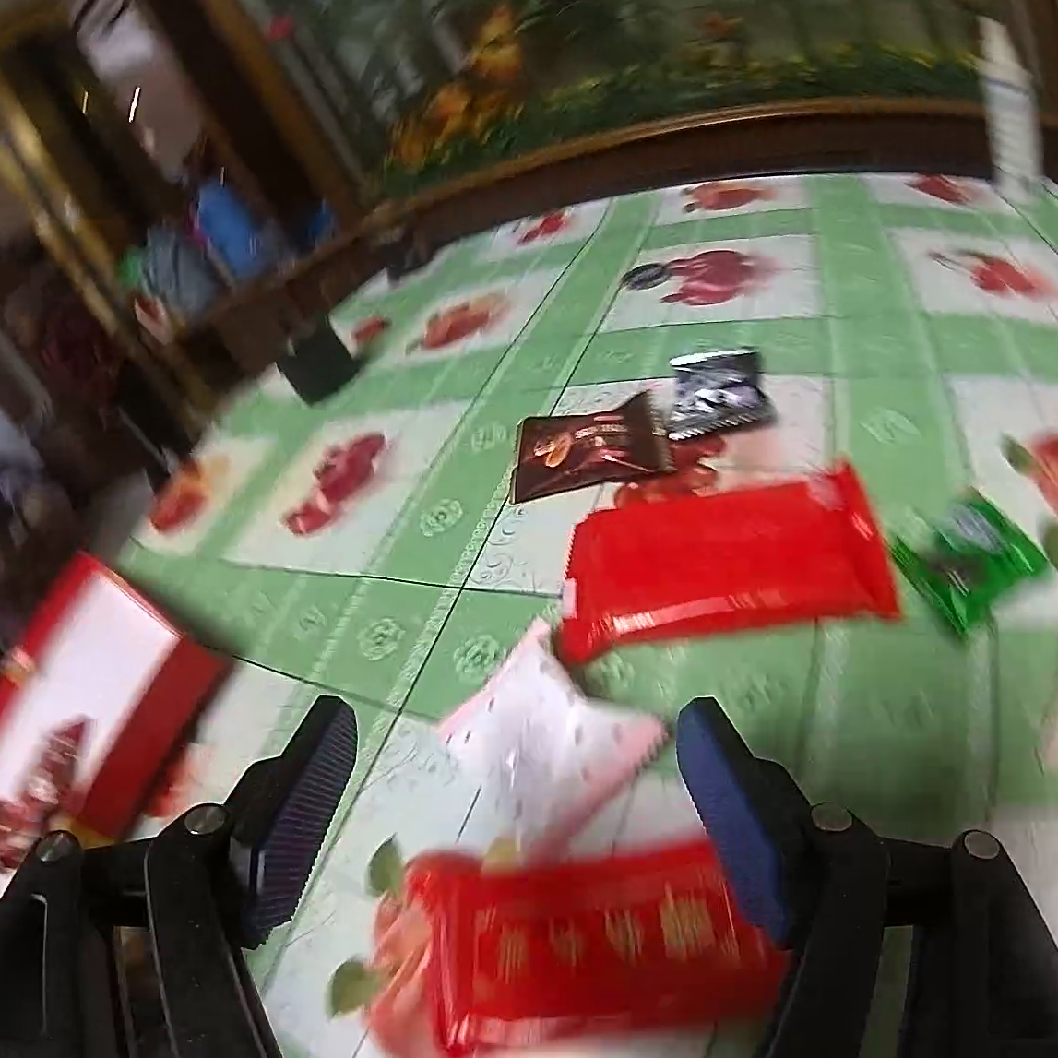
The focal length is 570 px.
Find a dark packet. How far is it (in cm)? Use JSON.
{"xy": [618, 444], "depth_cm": 23.0}
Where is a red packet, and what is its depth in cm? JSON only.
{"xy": [787, 552], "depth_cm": 16.7}
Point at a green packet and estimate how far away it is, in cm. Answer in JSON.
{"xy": [977, 556], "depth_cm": 13.0}
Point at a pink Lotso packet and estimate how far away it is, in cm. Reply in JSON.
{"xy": [552, 752], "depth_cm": 15.2}
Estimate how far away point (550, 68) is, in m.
0.892
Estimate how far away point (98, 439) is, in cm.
288.5
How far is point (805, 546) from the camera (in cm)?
16.5
